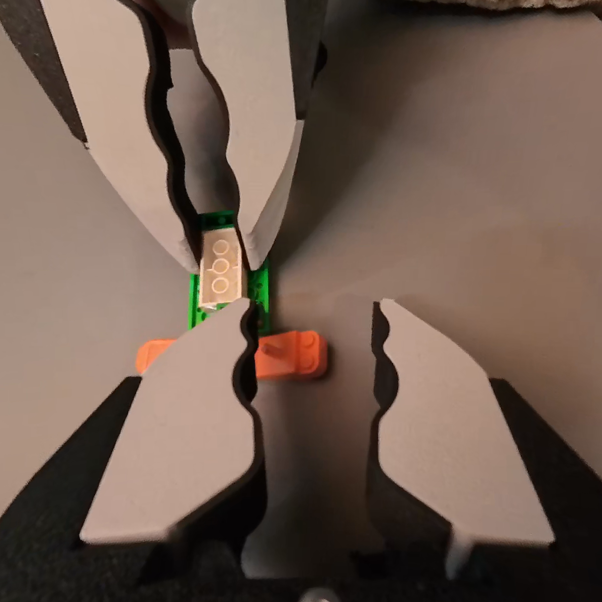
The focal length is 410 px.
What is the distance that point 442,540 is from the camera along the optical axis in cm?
6.1

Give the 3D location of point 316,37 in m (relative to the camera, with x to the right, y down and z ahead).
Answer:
(0.005, -0.075, 0.123)

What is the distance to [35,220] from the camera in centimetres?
20.1

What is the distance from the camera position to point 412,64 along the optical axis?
213mm

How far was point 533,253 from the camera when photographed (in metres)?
0.160

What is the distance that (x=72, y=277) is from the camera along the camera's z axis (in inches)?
7.24

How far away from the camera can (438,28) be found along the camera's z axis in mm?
222

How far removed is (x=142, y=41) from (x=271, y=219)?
0.203ft

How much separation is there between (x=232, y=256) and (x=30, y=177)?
12.8cm

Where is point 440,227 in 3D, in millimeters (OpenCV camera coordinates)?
(59, -30, 171)

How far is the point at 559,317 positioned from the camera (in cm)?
14.7

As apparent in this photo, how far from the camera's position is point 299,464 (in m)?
0.137

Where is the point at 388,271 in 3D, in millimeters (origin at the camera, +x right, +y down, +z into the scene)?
(36, -11, 165)

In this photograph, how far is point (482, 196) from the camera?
174 millimetres

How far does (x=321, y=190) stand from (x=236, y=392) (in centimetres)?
12.2
